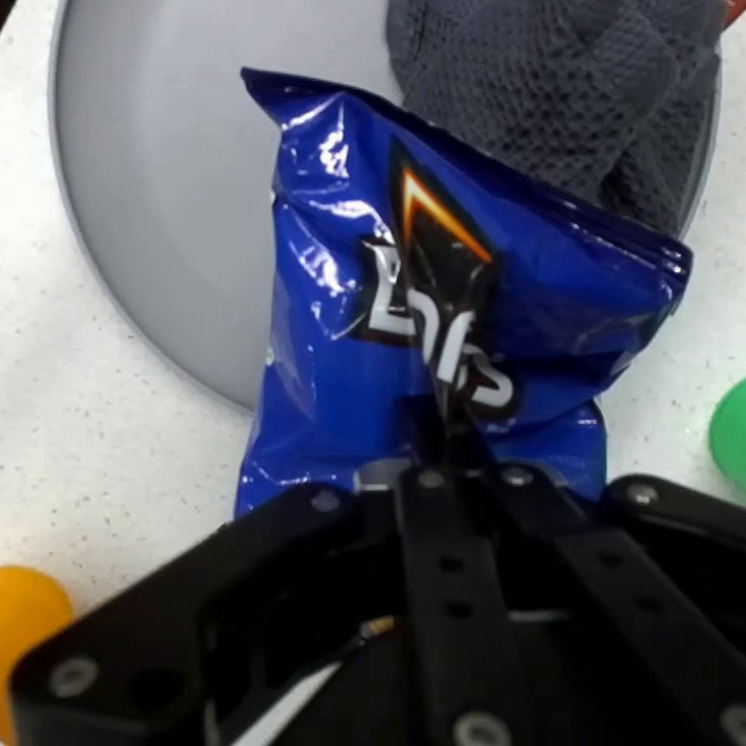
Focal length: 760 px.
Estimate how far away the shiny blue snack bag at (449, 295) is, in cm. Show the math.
Physical size ≈ 8.2 cm
Edge pixels: (273, 292), (679, 299)
Apparent size = sqrt((679 - 273)^2 + (299 - 292)^2) = 406 px
Distance from the camera = focal length * physical size / apparent size = 760 * 8.2 / 406 = 15.3 cm
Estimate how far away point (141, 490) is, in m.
0.347
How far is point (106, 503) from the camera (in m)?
0.348
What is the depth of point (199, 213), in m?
0.313
